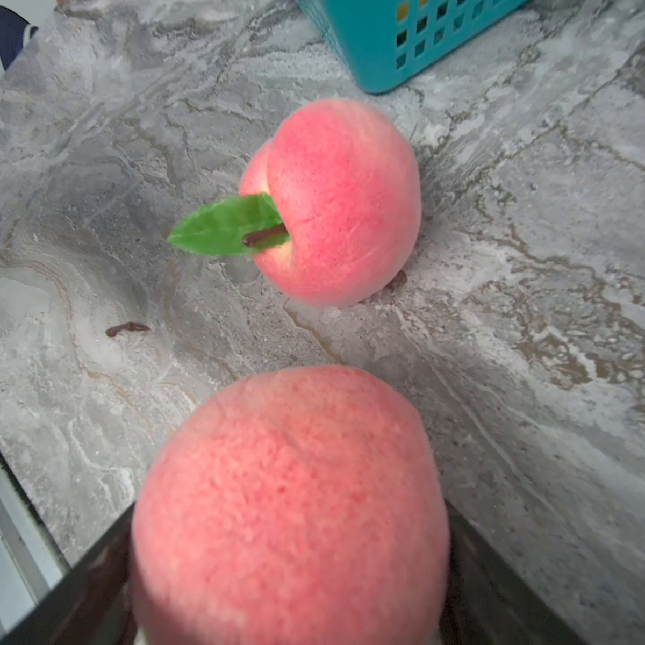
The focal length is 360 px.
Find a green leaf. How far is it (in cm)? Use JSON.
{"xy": [213, 231], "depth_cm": 12.8}
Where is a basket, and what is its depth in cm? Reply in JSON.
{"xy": [388, 36], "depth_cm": 17.4}
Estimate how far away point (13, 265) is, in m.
0.299
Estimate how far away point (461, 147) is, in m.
0.183
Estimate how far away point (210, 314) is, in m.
0.206
